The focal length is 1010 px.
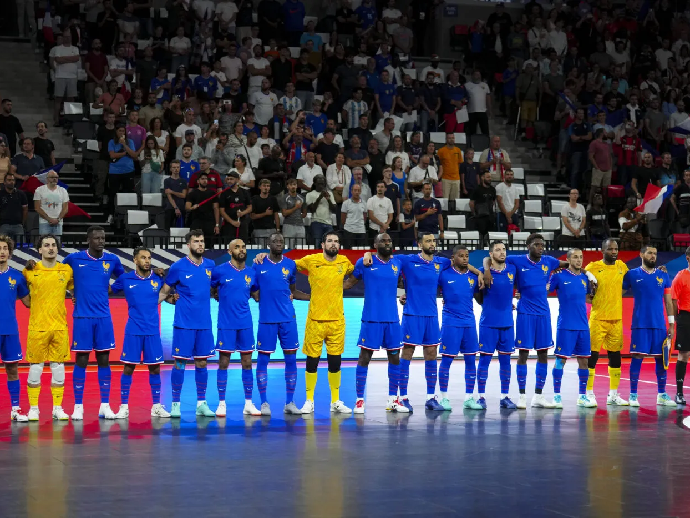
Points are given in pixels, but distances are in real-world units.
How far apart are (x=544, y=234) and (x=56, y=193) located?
10418 millimetres

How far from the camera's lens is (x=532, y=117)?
27.9 metres

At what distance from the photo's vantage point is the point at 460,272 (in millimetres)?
13760

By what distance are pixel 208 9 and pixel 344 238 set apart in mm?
8633

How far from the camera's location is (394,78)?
25734 millimetres

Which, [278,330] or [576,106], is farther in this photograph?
[576,106]

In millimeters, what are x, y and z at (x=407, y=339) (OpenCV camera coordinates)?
(842, 1086, 13643)

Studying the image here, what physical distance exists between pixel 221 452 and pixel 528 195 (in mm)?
15366

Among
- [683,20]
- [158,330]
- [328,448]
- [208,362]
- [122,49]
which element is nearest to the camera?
[328,448]

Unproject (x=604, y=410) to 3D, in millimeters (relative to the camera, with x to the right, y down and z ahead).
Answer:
(3556, 2065, 13860)

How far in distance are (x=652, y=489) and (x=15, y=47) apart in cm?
2194

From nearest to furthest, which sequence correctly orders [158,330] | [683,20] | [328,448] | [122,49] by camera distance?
1. [328,448]
2. [158,330]
3. [122,49]
4. [683,20]

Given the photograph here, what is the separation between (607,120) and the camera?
26.4 m

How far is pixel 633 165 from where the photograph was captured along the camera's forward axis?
25.3 metres

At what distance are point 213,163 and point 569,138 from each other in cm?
1014

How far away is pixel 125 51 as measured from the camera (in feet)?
76.7

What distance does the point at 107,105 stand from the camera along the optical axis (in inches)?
871

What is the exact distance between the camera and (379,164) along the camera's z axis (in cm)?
2254

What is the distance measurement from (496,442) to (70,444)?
15.2ft

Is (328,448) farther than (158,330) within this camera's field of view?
No

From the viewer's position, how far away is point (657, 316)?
14488mm

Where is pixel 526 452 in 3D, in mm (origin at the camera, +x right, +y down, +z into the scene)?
(1901, 2026, 10592)

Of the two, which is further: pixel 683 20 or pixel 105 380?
pixel 683 20
